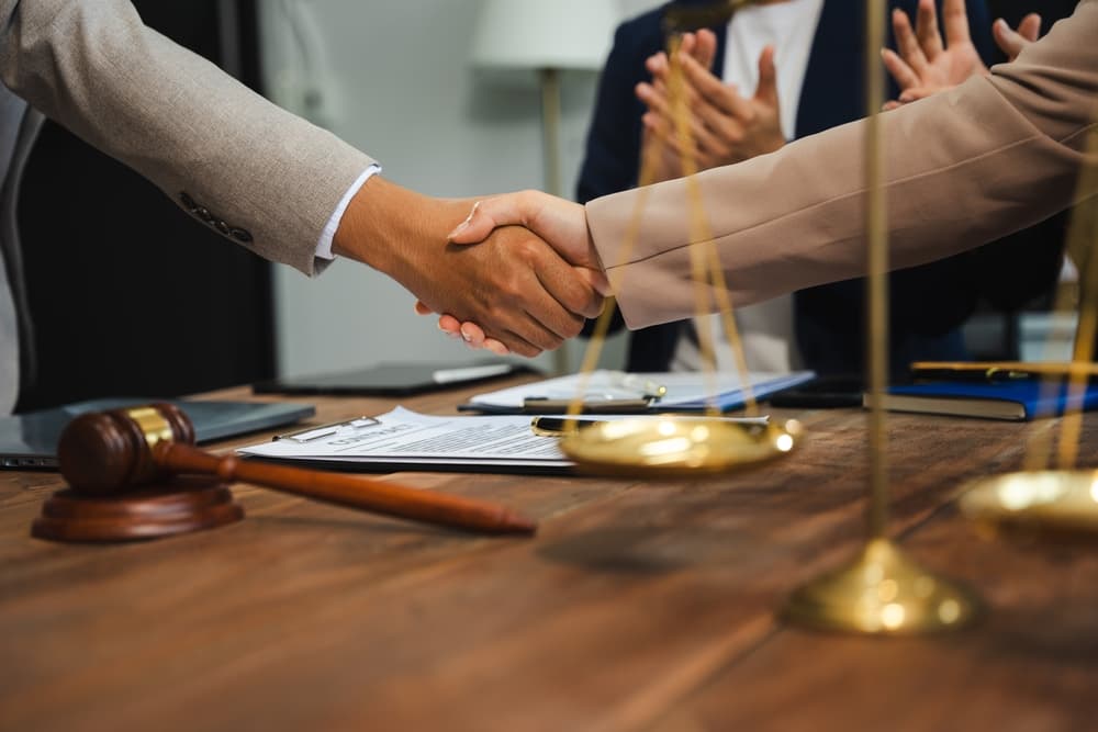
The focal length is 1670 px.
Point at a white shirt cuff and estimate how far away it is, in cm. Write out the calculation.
Position in the image: (339, 213)
Opposite edges: (316, 256), (374, 162)
Size in pixels = √((374 − 316)² + (256 − 162)²) = 110 px
Actual size ≈ 7.9 cm
Distance = focal length × actual size ÷ size in pixels = 1670 × 7.9 ÷ 110 = 119.9 cm
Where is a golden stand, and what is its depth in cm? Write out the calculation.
Position in the image: (882, 597)
Opposite edges: (790, 597), (974, 597)
Size in pixels = 974 − 790 = 184 px
Actual size ≈ 6.9 cm
Distance = focal length × actual size ÷ size in pixels = 1670 × 6.9 ÷ 184 = 62.6 cm
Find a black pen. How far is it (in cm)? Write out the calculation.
Position in the image: (585, 406)
Opposite edges: (523, 405), (651, 405)
Size in pixels = 651 − 523 = 128 px
Actual size ≈ 8.7 cm
Distance = focal length × actual size ÷ size in pixels = 1670 × 8.7 ÷ 128 = 113.5 cm
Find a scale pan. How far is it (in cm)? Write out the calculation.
Position in the image: (676, 445)
Opposite edges: (562, 449), (799, 440)
Size in pixels = √((799 − 562)² + (449 − 440)²) = 237 px
Actual size ≈ 9.8 cm
Distance = focal length × actual size ÷ size in pixels = 1670 × 9.8 ÷ 237 = 69.1 cm
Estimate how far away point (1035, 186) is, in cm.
104.6
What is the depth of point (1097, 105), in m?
1.008
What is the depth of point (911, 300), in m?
1.641
